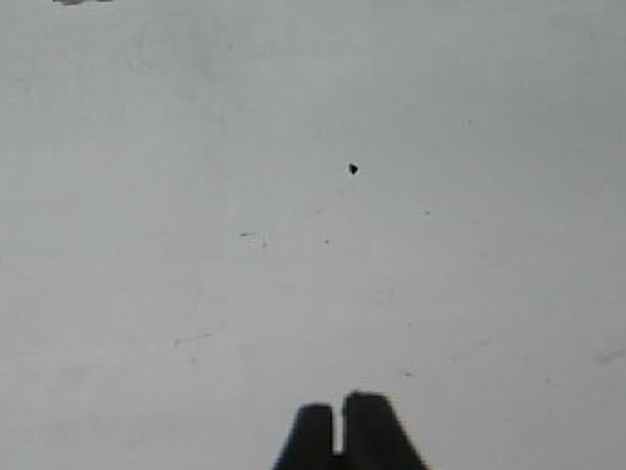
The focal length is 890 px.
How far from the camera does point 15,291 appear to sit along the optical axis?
389 millimetres

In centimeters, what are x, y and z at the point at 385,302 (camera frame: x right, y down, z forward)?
(3.1, 2.8, 37.6)

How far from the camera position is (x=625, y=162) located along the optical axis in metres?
0.403

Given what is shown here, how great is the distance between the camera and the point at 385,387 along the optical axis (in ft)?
1.173

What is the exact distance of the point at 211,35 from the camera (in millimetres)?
452

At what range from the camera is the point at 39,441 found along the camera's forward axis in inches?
14.02

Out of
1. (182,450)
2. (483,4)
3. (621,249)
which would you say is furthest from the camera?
(483,4)

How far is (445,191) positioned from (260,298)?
0.317 feet

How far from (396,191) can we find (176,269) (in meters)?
0.103

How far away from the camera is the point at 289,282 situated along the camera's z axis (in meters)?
0.383

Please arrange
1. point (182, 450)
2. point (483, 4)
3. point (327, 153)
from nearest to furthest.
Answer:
point (182, 450) → point (327, 153) → point (483, 4)

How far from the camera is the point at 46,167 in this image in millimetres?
419

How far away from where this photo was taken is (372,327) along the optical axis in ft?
1.215

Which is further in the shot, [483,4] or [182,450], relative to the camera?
[483,4]

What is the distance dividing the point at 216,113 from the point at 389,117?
0.270ft

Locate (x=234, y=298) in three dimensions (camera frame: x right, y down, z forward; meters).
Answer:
(-0.033, 0.027, 0.380)

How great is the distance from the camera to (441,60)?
1.431ft

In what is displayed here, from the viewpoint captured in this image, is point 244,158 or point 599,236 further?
point 244,158

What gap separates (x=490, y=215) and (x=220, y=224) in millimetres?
120

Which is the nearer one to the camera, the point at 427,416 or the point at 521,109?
the point at 427,416

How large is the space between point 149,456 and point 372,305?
4.24 inches

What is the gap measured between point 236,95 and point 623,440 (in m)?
0.232

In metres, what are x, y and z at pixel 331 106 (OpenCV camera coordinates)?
(0.009, -0.062, 0.426)
